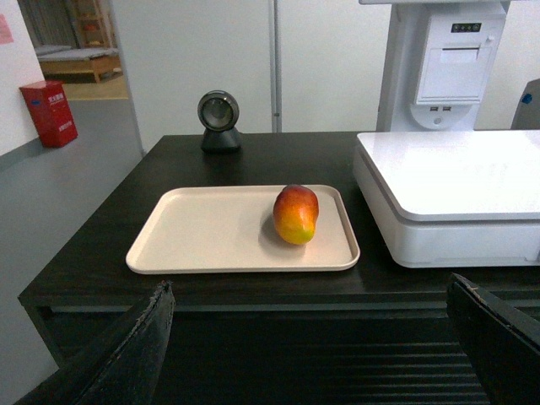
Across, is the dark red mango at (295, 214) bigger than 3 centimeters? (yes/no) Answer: Yes
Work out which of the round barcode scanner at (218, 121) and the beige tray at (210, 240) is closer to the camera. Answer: The beige tray
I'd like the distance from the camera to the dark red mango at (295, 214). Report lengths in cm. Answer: ~44.1 centimeters
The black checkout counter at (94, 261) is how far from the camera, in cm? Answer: ~44.8 centimeters
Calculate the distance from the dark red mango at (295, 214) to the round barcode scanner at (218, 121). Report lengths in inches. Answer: ~16.0 inches
